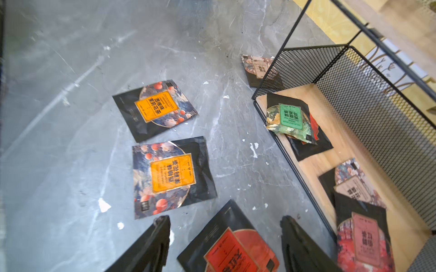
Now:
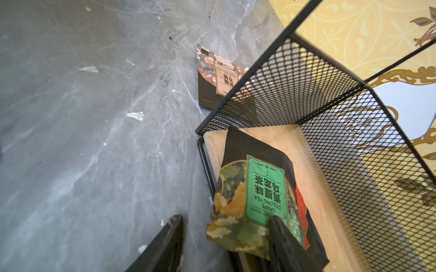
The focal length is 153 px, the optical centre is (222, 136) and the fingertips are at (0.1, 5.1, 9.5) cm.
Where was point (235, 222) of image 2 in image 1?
[276, 125]
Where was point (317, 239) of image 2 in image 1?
[325, 137]
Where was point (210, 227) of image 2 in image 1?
[267, 126]
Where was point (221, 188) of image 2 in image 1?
[268, 115]
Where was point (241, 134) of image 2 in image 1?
[274, 94]
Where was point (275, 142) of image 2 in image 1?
[295, 95]
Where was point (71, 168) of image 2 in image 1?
[214, 117]
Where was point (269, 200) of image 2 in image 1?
[291, 118]
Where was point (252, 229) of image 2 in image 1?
[284, 128]
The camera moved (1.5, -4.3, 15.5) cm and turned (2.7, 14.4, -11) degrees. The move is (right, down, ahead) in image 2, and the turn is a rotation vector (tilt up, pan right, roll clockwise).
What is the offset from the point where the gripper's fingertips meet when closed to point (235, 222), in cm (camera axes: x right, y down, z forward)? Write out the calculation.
Match in image 1: (276, 125)
Lens distortion: small, but non-square pixels can throw off triangulation
Estimated depth ≈ 9.0 cm
Right of the camera ≈ 0.7 cm
Down from the camera ≈ 4.7 cm
From the fingertips = (right, down, depth) − fingertips = (0.7, 4.7, 9.0) − (0.1, 5.1, 9.5) = (0.6, -0.4, -0.5) cm
Is that point where the fingertips would close? yes
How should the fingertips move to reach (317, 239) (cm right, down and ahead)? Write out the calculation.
Match in image 1: (325, 137)
Lens distortion: small
Without the rotation = (325, 137) rotated by (-2.7, -14.4, 11) degrees = (274, 158)
Parallax in y = 158 − 239 = -81 px
Pixels from centre = 158 − 136 = 22 px
Depth = (focal length × move down − pixels from centre × move ahead) / parallax = (153 × (-4.3) − 22 × 15.5) / (-81) = (-657.9 − 341) / (-81) = -998.9 / (-81) = 12.3 cm
Right of the camera ≈ 7.6 cm
Down from the camera ≈ 7.7 cm
From the fingertips = (right, down, depth) − fingertips = (7.6, 7.7, 12.3) − (0.1, 5.1, 9.5) = (7.5, 2.6, 2.8) cm
Is that point where the fingertips would close? no
